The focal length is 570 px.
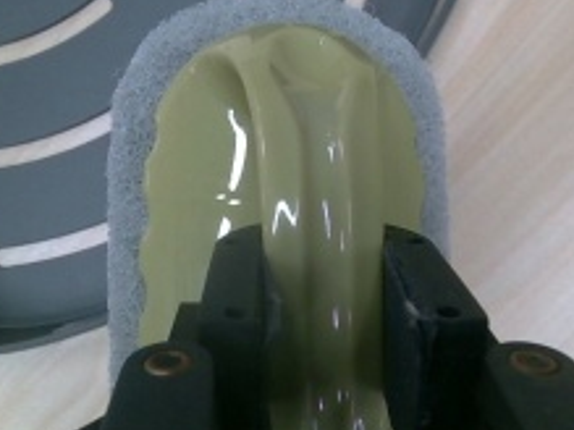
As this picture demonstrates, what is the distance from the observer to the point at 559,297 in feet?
0.803

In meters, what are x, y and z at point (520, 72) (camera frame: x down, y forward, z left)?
(-0.059, 0.240, -0.096)

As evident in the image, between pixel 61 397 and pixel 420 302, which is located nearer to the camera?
pixel 420 302

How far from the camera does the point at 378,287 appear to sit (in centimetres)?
9.3

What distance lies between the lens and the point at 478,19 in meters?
0.239

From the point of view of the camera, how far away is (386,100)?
0.104m

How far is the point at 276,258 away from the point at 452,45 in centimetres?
18.0

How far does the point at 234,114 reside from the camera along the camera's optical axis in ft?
0.318

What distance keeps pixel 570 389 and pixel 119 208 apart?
0.082m

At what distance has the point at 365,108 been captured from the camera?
0.096 metres

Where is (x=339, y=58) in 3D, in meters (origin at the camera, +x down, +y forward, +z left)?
(-0.026, 0.098, -0.009)

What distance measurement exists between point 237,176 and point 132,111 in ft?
0.091

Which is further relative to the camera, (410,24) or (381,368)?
(410,24)

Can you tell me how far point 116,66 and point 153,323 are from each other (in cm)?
15.4

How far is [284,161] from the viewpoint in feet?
0.296

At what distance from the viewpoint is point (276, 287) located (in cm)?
9.0

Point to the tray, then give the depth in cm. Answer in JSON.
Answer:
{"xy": [35, 93], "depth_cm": 22.5}

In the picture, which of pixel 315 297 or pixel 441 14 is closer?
pixel 315 297
